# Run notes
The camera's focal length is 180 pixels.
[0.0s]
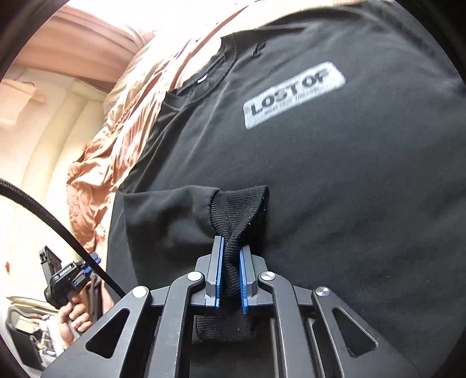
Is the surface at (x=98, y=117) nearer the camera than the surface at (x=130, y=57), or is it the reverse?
surface at (x=130, y=57)
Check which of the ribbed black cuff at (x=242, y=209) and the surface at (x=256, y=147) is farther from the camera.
surface at (x=256, y=147)
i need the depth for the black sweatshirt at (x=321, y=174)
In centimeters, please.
10.5
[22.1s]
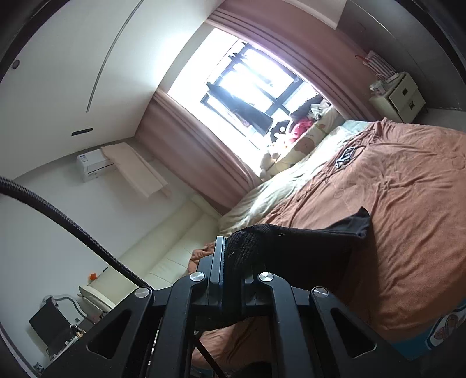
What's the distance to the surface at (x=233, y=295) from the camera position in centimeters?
8.9
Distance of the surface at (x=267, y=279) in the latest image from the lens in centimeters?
8.3
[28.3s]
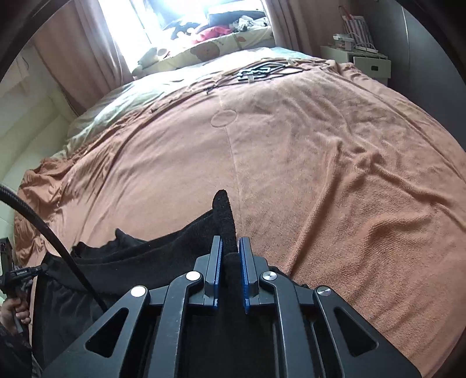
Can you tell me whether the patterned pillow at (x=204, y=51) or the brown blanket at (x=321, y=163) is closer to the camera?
brown blanket
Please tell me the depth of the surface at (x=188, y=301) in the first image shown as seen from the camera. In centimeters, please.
6.1
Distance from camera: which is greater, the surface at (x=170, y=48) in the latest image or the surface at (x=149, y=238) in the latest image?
surface at (x=170, y=48) in the latest image
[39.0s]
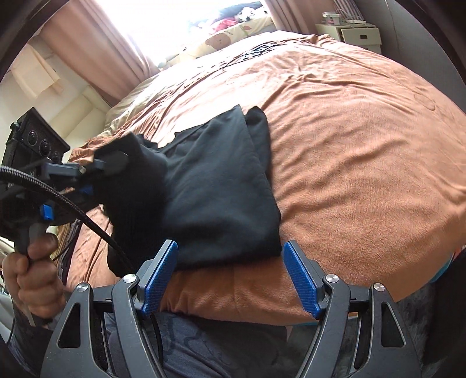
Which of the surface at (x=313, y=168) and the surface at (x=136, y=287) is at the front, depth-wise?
surface at (x=136, y=287)
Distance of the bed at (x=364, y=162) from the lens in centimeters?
20.1
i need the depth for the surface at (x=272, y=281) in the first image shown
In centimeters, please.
7.3
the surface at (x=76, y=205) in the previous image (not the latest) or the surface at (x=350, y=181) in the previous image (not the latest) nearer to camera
surface at (x=350, y=181) in the previous image (not the latest)
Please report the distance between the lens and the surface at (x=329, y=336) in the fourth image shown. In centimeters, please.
4.5
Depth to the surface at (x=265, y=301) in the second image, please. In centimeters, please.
7.4
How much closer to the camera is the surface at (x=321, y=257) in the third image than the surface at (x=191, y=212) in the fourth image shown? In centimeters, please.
10.0
